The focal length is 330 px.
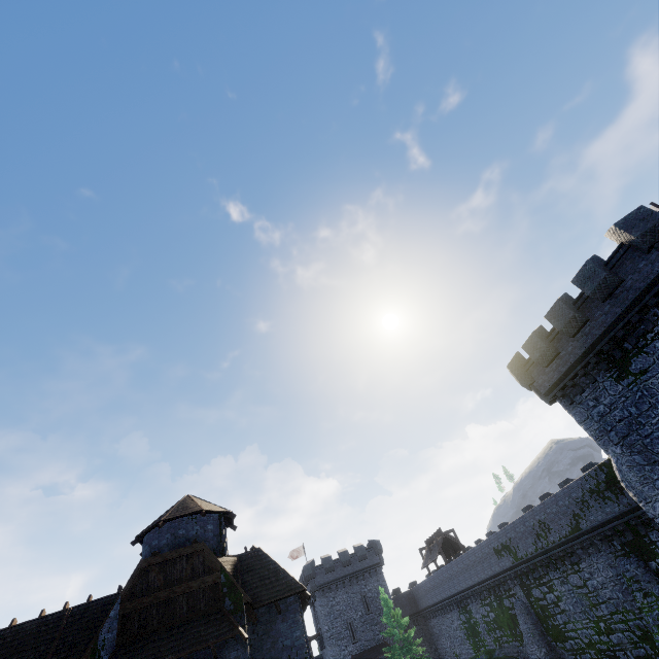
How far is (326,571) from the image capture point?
4581 centimetres

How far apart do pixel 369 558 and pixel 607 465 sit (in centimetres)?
3883

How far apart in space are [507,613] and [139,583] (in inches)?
1292

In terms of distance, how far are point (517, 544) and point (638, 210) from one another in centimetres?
2694

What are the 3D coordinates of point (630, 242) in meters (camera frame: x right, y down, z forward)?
(13.84, -4.00, 15.14)

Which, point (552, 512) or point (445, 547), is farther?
point (445, 547)

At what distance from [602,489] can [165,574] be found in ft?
84.9

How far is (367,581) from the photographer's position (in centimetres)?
4631

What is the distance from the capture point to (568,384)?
19000 mm

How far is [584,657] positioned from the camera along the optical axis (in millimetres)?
23844

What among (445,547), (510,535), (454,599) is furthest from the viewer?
(445,547)

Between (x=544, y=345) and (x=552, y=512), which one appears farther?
(x=552, y=512)

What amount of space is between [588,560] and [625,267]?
67.4 ft

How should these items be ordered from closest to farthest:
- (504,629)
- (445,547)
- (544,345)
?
1. (544,345)
2. (504,629)
3. (445,547)

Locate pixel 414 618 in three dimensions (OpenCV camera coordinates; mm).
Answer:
(11940, 40596, 46312)

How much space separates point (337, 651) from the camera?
40.8 meters

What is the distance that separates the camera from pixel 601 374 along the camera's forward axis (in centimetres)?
1759

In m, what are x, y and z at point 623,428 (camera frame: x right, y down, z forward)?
(15.10, 5.10, 16.92)

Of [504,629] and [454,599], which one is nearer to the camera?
[504,629]

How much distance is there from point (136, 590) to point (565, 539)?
27355 millimetres

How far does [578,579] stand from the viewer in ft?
77.4

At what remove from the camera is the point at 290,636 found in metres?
17.5

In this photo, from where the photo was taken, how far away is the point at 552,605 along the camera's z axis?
85.0 feet
